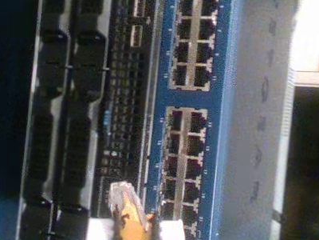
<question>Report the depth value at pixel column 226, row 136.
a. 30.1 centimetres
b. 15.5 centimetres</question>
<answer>a.</answer>
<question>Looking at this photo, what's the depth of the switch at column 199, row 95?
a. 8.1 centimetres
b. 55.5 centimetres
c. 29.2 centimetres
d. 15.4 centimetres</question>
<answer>c.</answer>
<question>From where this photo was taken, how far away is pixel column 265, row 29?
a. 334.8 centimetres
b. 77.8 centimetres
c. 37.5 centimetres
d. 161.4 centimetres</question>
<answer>c.</answer>
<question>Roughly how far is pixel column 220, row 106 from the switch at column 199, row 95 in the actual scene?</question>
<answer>1.5 centimetres.</answer>
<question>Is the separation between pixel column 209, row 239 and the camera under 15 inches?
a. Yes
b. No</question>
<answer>a.</answer>
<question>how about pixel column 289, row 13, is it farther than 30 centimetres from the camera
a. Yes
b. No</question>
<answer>a.</answer>
